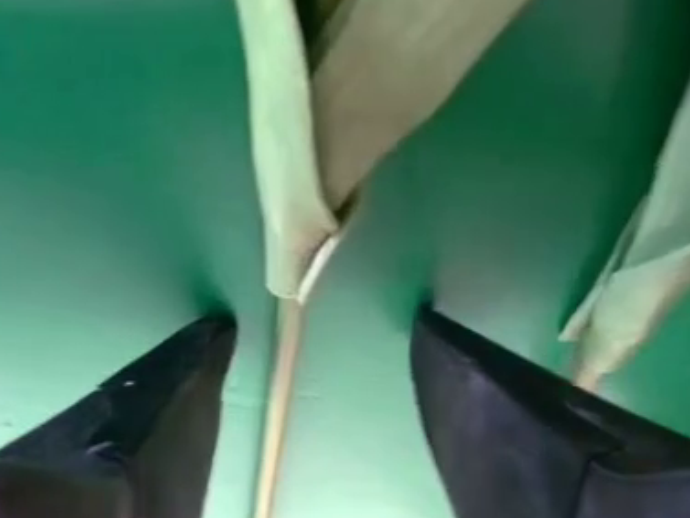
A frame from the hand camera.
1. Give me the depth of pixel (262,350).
10.7 centimetres
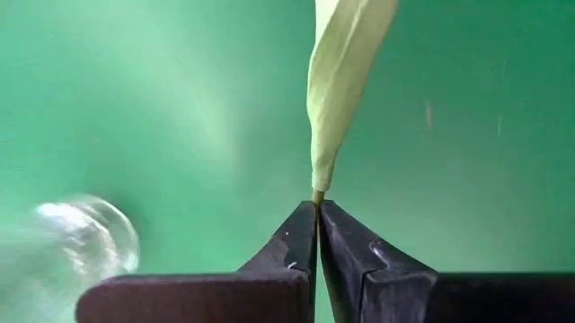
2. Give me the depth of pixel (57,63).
17.2 centimetres
